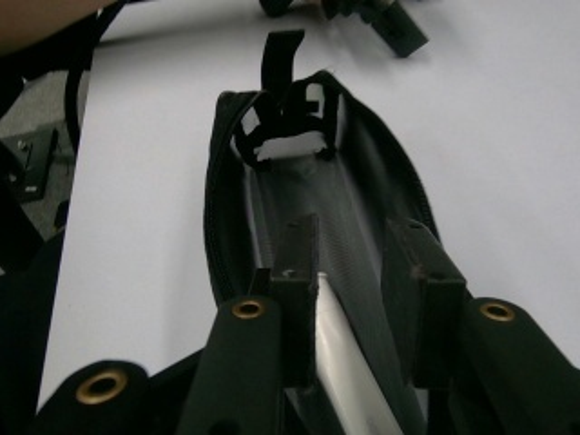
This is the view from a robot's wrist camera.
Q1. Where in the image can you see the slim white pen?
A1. (332, 345)

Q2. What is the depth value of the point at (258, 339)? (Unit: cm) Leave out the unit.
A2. 6.4

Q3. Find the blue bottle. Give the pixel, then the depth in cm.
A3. not in the image

